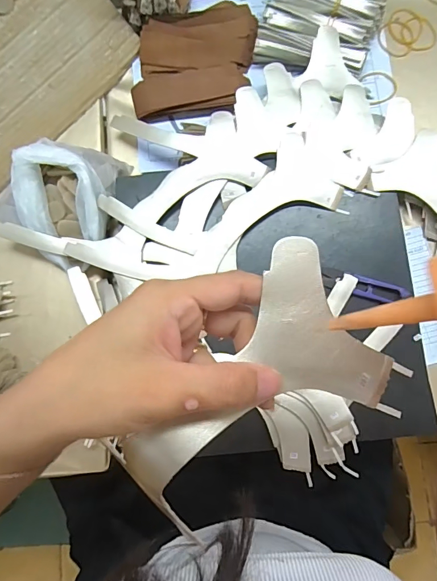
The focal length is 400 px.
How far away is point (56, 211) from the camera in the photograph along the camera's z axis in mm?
430

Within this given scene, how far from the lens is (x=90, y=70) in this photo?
0.470 metres

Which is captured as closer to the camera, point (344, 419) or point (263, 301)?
point (263, 301)

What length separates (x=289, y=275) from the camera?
0.636ft

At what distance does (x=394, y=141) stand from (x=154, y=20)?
30.7 cm

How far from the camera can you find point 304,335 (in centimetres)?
19.5

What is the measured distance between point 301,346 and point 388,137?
32.6 cm

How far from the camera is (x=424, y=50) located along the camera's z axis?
467 millimetres

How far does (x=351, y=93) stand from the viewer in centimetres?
43.1

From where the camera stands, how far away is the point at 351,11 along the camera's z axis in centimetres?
44.4

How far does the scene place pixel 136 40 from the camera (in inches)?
18.68

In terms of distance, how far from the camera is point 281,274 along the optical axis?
19.3 centimetres

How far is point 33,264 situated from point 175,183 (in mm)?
185

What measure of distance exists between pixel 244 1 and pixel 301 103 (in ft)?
0.493

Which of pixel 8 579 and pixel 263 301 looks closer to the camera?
pixel 263 301

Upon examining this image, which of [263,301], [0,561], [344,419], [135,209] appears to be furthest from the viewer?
[0,561]

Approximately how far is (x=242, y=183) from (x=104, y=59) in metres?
0.234

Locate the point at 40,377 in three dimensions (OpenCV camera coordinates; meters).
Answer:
(-0.078, 0.038, 0.173)

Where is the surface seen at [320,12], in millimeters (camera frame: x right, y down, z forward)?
(118, -322, 458)

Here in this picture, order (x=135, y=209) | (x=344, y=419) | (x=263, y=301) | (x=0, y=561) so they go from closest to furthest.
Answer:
(x=263, y=301) → (x=344, y=419) → (x=135, y=209) → (x=0, y=561)

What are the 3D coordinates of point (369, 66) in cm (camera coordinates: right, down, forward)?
(17.8, -26.4, 46.5)

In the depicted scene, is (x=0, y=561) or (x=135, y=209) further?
(x=0, y=561)

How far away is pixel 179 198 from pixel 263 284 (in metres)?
0.256
